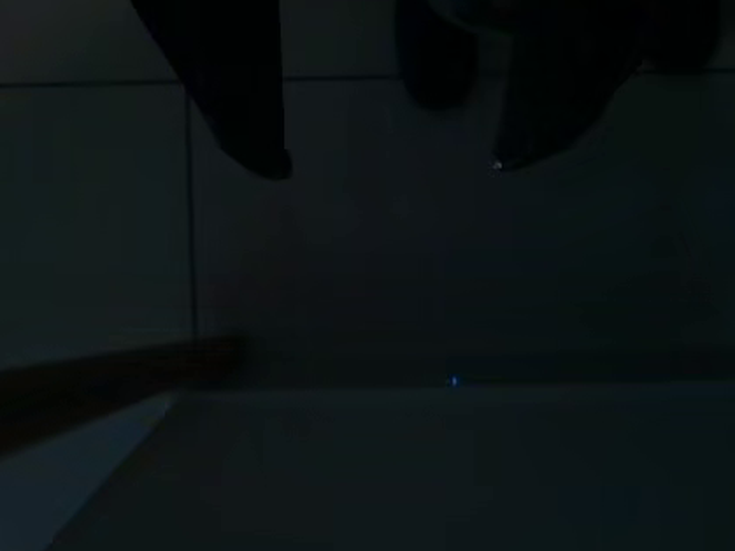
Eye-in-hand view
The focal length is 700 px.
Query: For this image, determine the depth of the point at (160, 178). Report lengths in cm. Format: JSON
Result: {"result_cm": 62.9}
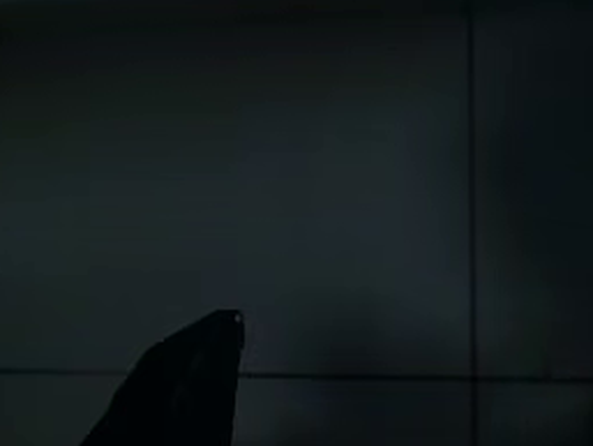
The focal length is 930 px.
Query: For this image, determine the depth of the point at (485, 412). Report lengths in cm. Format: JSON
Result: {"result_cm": 65.1}
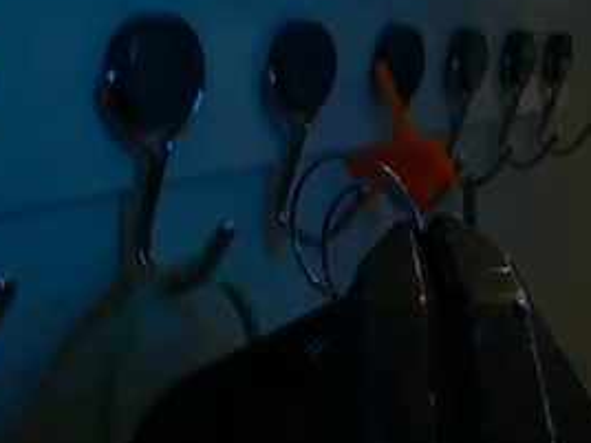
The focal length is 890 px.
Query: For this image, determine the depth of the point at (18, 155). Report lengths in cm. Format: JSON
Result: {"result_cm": 12.2}
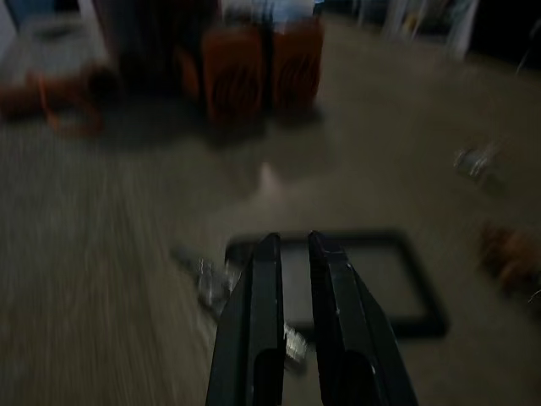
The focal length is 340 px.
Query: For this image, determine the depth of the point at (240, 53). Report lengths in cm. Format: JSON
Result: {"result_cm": 29.4}
